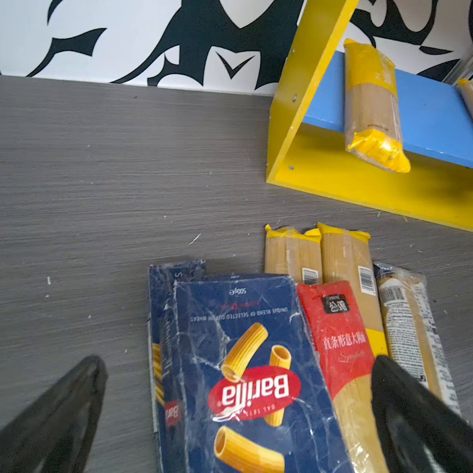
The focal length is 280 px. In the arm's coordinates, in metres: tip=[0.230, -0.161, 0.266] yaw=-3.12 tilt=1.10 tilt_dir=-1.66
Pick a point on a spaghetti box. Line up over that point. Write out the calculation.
Spaghetti box: pixel (255, 408)
Where the gripper would land: (190, 404)
Offset right in the picture ≈ 0.057 m
Offset up in the picture ≈ -0.001 m
Picture right, in the arm's axes = (cos(yaw), sin(yaw)) = (cos(-3.12), sin(-3.12)) = (-1.000, -0.022)
Picture up, in the arm's axes = (-sin(yaw), cos(yaw)) = (0.022, -1.000)
Move = offset right * picture right + offset up * picture up = 0.057 * (-1.000, -0.022) + (-0.001) * (0.022, -1.000) = (-0.057, 0.000) m
New position = tip + move = (0.230, -0.161) + (-0.057, 0.000) = (0.173, -0.161) m
Length of the move = sqrt((-0.057)^2 + 0.000^2) = 0.057 m
Lined up to begin with (within 0.02 m)? 0.057 >= 0.02, so no
